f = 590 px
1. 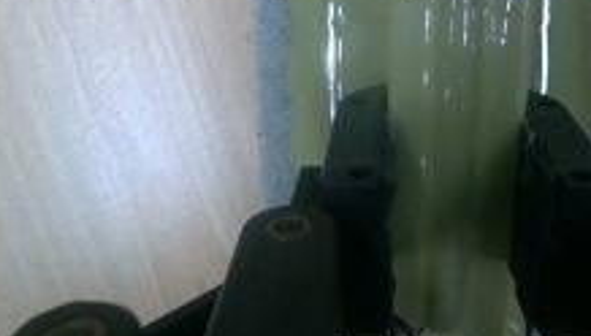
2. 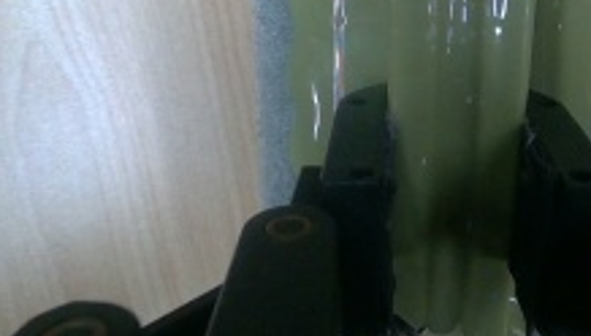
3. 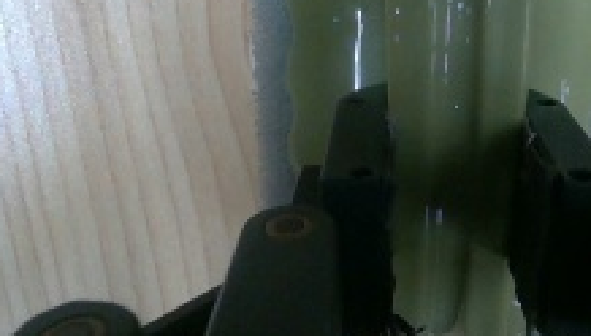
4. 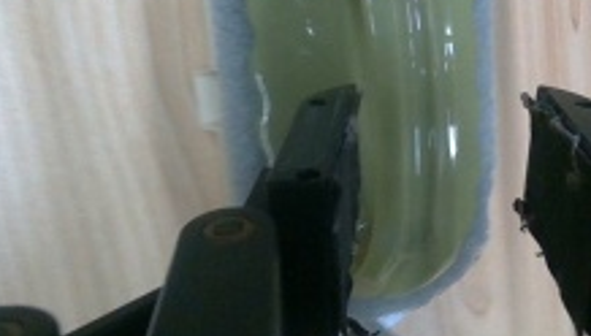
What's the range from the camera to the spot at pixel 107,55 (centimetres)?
~17.6 cm

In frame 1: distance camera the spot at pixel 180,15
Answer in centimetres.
~18.3 cm

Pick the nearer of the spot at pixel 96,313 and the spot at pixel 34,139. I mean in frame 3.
the spot at pixel 96,313

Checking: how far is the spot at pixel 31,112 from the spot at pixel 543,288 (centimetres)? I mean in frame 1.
~16.3 cm

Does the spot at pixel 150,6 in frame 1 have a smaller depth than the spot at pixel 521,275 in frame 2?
no

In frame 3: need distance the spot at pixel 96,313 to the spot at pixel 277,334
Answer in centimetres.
~2.2 cm

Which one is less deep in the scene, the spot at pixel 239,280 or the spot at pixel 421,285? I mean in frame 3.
the spot at pixel 239,280

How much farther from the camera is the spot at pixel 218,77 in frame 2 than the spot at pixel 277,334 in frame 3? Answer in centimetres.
14.8 cm

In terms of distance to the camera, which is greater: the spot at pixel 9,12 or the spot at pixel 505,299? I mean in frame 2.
the spot at pixel 9,12

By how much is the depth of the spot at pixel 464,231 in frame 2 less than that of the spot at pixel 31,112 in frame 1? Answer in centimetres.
9.8 cm

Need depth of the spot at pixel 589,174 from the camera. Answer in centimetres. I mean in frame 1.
~7.5 cm

